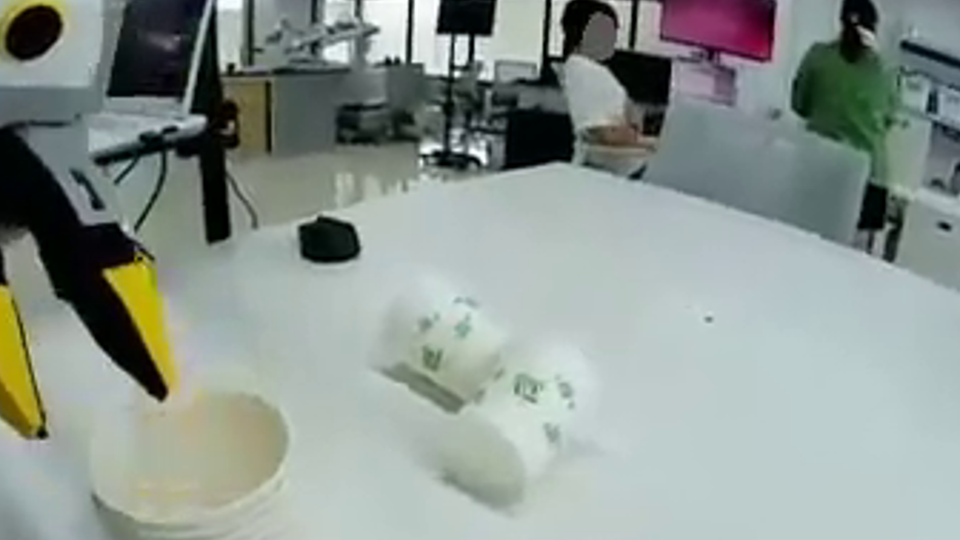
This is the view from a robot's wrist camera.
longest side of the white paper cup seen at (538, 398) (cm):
9.8
